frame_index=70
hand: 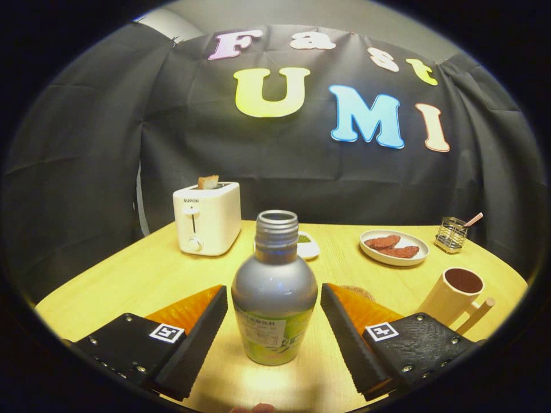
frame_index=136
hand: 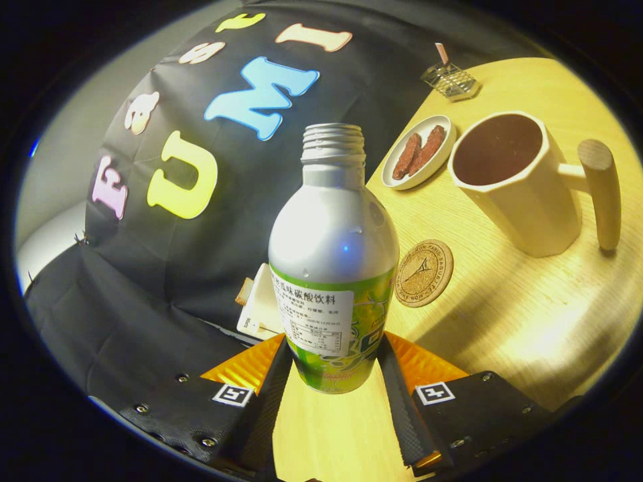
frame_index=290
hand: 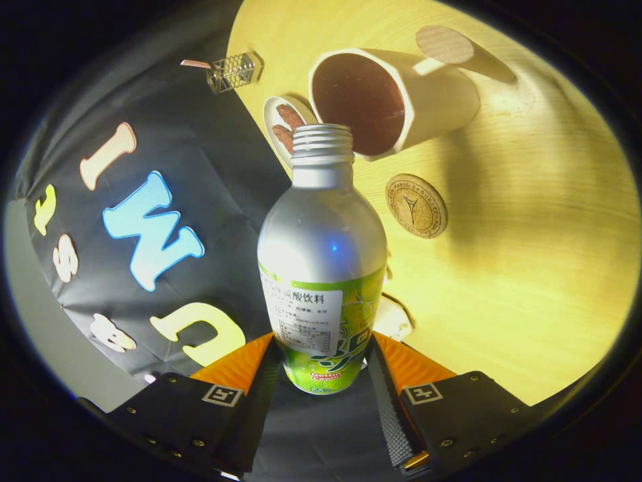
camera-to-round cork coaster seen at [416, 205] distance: 271 mm
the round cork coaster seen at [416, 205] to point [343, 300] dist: 236 mm
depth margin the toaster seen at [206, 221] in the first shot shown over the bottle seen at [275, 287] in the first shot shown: 246 mm
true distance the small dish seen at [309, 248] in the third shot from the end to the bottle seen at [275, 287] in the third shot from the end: 342 mm
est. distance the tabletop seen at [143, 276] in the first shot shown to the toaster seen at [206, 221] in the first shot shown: 186 mm
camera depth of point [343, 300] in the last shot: 83 mm
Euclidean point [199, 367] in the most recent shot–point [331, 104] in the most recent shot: 965 mm
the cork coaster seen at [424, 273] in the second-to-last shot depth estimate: 254 mm
